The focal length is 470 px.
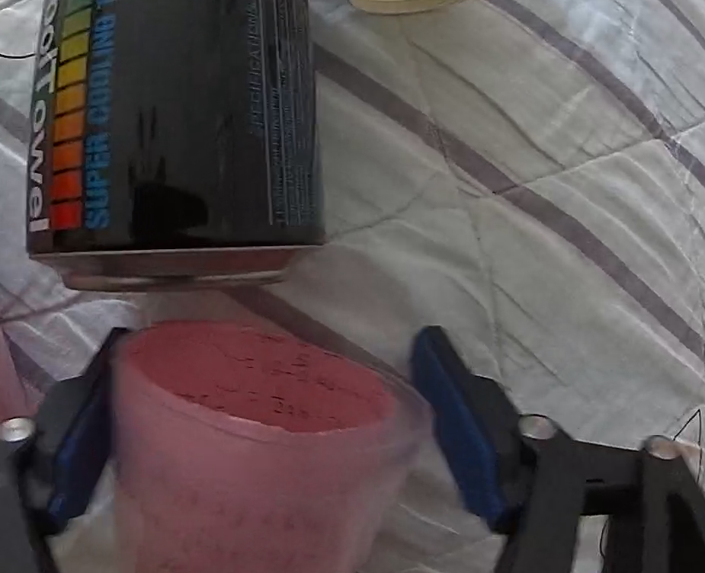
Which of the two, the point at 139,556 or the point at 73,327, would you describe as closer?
the point at 139,556

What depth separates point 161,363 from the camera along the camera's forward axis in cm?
9.3

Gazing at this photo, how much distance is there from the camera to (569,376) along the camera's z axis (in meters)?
0.142

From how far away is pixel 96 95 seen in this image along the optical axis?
0.064m

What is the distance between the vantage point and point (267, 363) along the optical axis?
0.104m

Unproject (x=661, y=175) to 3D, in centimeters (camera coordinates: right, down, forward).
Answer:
(12.0, -3.5, 14.8)

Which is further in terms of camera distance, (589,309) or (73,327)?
(589,309)

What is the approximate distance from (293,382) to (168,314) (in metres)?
0.046

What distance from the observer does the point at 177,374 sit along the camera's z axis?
9.2cm

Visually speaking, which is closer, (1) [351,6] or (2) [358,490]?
(2) [358,490]

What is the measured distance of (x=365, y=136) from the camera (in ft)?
0.427

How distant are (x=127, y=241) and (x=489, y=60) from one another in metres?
0.125

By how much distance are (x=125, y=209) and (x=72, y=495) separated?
0.052m

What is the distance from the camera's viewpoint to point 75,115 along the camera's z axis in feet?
0.213

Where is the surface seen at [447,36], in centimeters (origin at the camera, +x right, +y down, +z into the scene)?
(3.3, -7.8, 13.4)

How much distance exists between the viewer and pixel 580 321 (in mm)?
142

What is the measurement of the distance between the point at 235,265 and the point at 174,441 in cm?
3.4
